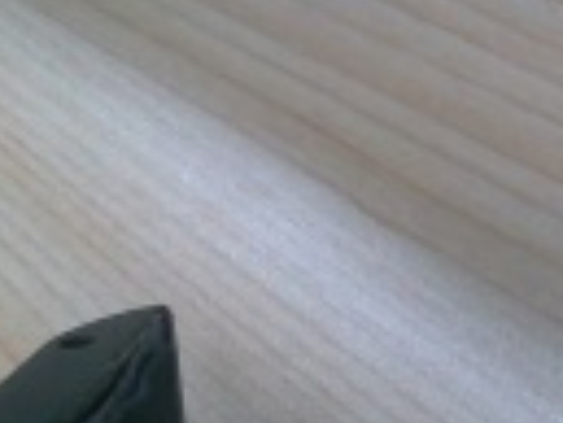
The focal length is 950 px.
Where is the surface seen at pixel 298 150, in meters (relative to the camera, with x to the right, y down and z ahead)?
(0.003, -0.008, 0.129)

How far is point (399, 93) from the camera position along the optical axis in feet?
0.430

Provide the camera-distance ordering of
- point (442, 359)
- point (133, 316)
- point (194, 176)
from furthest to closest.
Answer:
1. point (194, 176)
2. point (442, 359)
3. point (133, 316)

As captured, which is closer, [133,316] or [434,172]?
[133,316]

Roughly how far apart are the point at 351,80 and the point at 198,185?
0.026m

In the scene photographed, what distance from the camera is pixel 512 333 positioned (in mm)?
109

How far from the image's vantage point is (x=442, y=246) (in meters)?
0.117

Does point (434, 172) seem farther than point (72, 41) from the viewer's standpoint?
No

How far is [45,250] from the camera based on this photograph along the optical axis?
127 millimetres

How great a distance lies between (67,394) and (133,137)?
0.064m

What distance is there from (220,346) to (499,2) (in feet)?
0.211

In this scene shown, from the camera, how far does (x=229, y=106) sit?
0.135 metres

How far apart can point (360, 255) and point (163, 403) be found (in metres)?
0.040

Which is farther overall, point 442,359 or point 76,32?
point 76,32

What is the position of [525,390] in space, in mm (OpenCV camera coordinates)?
(28, 20, 105)

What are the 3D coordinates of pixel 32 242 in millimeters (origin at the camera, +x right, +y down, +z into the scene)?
(-30, 4, 128)

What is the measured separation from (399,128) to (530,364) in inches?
1.50

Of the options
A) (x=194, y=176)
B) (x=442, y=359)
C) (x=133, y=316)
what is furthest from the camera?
(x=194, y=176)

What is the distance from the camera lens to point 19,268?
12.6 cm

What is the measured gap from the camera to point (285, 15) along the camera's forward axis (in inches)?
5.60

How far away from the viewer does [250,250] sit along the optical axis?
0.398 ft

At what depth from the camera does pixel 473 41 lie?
0.439 feet
